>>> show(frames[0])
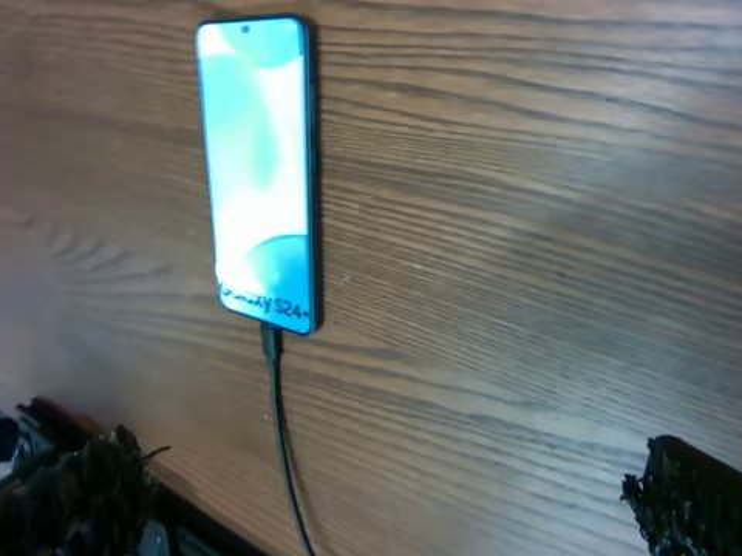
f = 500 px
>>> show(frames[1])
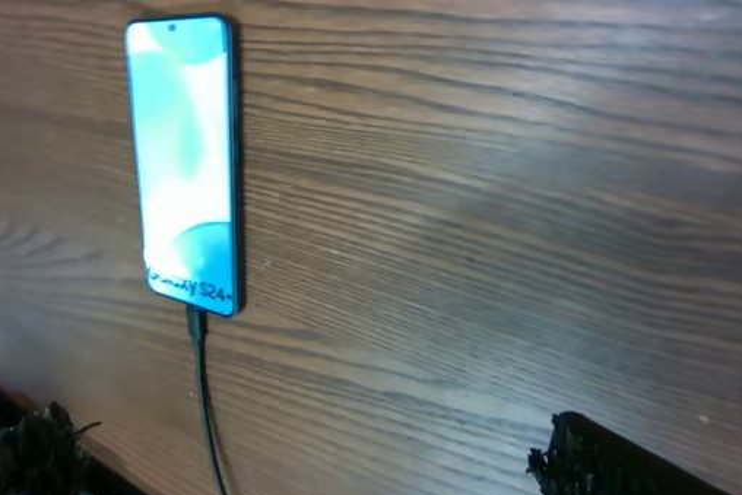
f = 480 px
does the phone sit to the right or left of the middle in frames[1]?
left

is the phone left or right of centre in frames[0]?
left

